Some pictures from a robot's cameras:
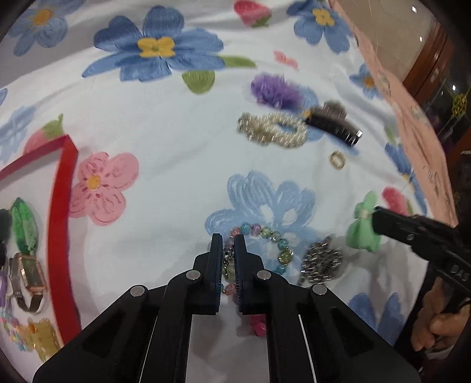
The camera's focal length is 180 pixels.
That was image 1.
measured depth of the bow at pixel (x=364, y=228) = 9 cm.
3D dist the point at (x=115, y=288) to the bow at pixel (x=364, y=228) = 18 cm.
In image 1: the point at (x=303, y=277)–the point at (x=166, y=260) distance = 11 cm.
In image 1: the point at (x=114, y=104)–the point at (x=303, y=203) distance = 25 cm.
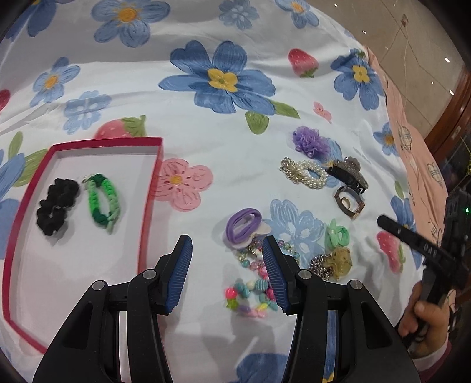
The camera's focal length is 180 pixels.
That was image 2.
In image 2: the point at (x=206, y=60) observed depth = 36 cm.
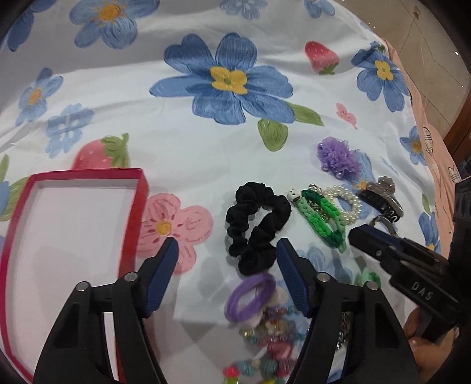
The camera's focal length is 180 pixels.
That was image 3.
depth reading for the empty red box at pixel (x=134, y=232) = 14 cm.
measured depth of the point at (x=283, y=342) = 11 cm.
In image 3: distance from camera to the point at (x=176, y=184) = 19 cm.
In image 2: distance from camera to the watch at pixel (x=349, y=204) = 27 cm.
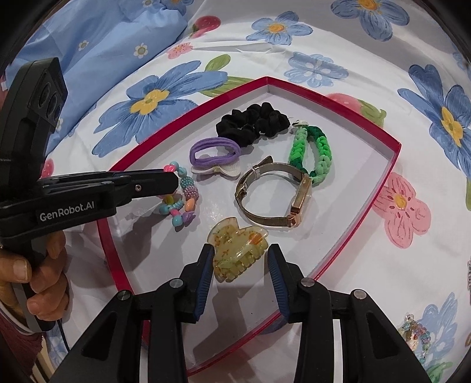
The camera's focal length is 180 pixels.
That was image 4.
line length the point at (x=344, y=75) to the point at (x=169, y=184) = 31 cm.
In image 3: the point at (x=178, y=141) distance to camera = 21 cm.
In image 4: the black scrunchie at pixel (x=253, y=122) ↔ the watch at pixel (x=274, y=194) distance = 9 cm.
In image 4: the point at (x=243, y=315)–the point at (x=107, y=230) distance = 15 cm.
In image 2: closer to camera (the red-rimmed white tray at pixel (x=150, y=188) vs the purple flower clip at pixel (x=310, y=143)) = The red-rimmed white tray.
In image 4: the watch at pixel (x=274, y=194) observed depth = 15 cm.
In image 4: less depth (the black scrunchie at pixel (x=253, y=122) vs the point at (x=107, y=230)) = The point at (x=107, y=230).
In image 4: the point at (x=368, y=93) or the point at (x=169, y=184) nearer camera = The point at (x=169, y=184).
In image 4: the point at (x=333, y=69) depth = 22 cm.
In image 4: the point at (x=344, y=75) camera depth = 21 cm.
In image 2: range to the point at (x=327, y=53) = 40 cm.
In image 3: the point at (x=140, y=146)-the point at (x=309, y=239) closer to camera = The point at (x=309, y=239).
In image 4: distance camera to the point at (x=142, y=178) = 12 cm.
